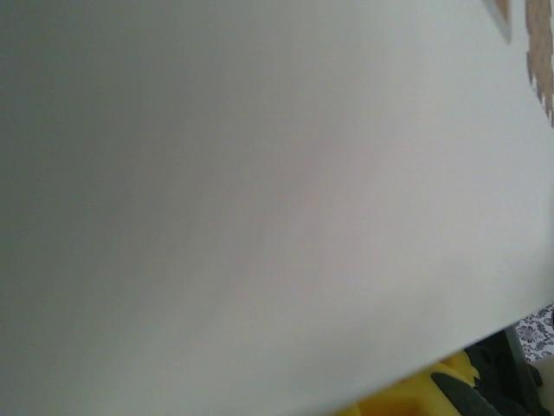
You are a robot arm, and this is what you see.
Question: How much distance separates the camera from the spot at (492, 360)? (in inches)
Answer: 5.1 in

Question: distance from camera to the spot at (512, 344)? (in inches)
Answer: 5.2 in

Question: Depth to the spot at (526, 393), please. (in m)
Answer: 0.122 m

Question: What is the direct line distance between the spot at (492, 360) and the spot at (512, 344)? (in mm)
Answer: 10 mm

